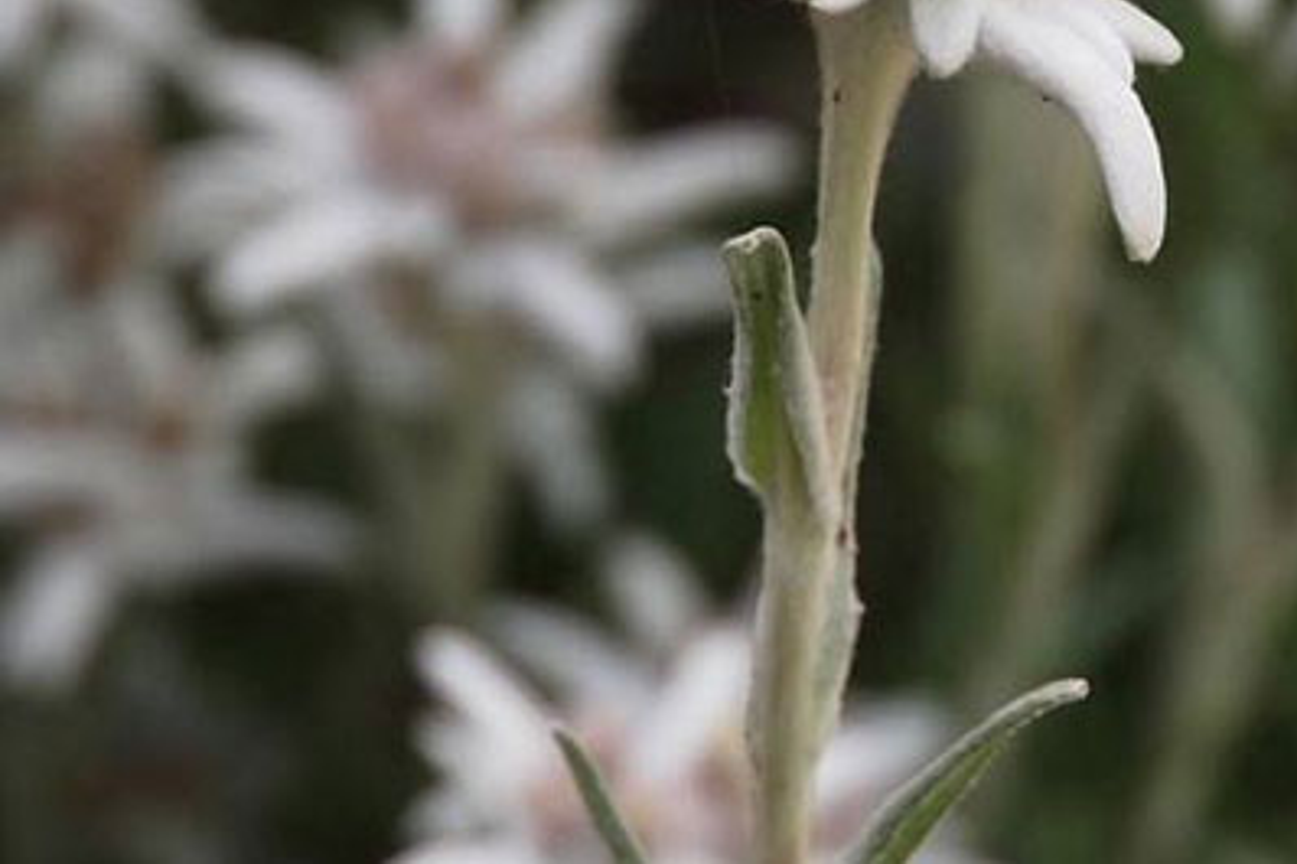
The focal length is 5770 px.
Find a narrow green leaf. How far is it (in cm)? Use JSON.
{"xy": [773, 379], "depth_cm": 27.1}
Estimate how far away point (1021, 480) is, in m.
0.44
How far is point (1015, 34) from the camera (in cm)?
27.5
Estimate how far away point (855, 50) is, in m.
0.28
